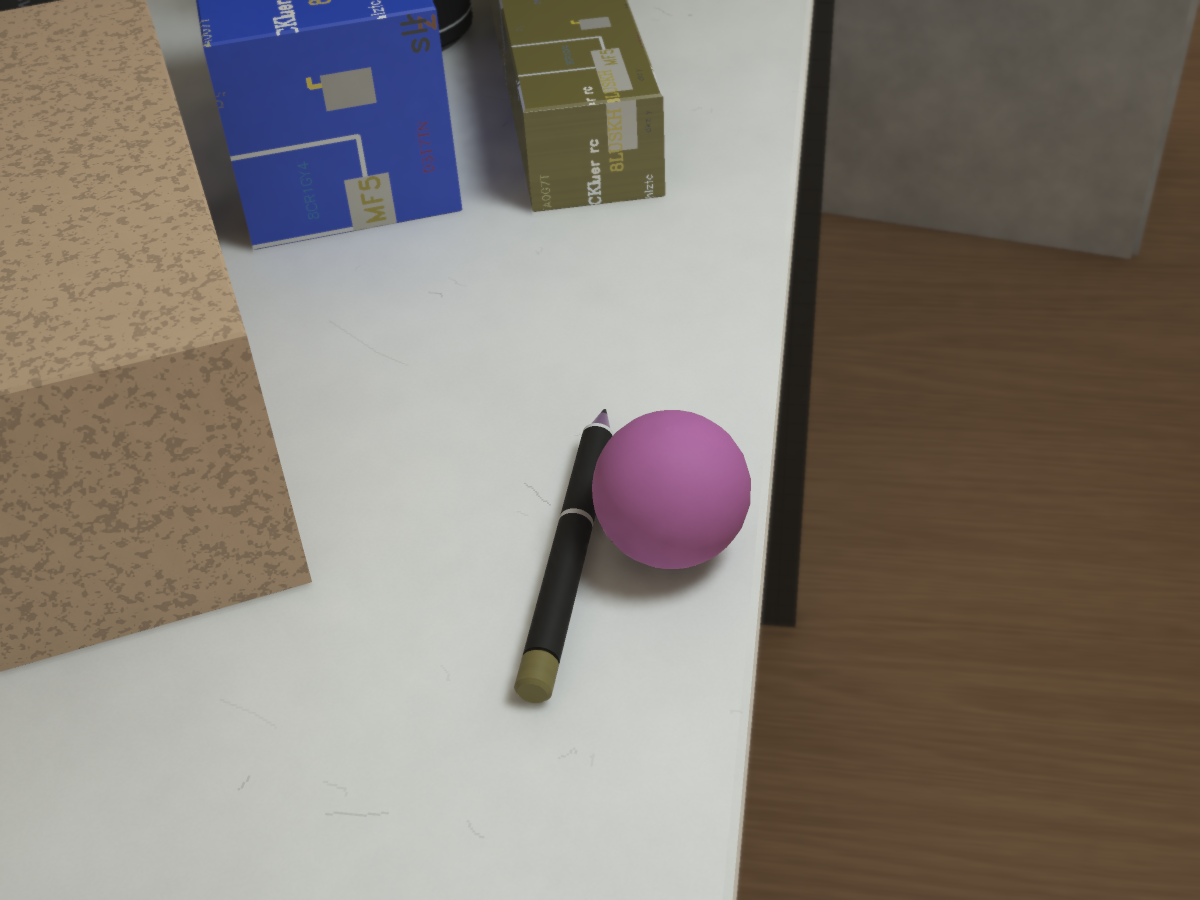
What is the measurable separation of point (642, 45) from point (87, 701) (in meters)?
0.290

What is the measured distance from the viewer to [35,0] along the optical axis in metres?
0.517

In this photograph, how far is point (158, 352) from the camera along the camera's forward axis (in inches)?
12.25

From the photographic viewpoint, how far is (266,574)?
1.184 ft

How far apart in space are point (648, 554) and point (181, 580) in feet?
0.377

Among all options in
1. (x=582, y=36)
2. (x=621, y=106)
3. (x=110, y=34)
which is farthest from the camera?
(x=582, y=36)

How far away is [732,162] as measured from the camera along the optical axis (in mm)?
515

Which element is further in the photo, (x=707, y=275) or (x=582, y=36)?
(x=582, y=36)

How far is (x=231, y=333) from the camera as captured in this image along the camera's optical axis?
315 mm

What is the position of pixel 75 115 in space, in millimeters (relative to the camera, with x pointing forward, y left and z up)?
(395, 144, 92)

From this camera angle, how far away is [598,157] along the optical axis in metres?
0.485

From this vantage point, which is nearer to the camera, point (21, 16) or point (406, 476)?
point (406, 476)

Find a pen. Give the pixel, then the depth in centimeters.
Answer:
(562, 571), 35.5 centimeters

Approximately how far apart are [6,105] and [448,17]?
223mm

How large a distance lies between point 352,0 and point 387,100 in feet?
0.106

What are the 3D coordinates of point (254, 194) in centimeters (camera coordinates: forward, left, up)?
(47.3, 11.4, 8.4)

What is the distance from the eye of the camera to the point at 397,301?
461mm

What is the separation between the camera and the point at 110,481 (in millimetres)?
327
